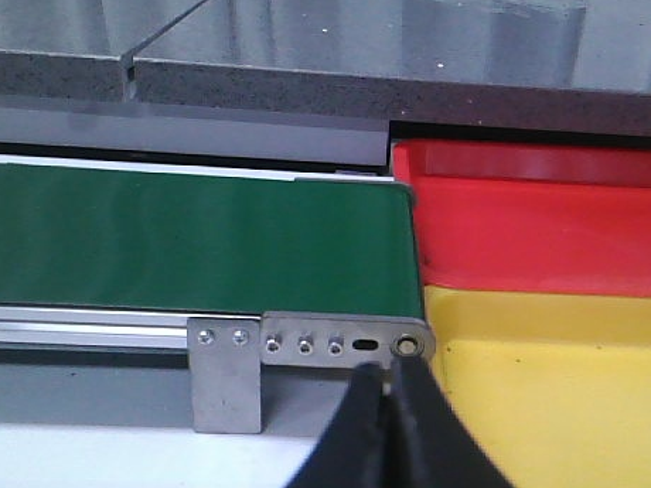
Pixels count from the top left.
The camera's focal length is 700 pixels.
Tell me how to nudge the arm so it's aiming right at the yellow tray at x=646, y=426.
5.2 inches right, 6.2 inches down
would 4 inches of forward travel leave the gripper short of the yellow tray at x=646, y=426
yes
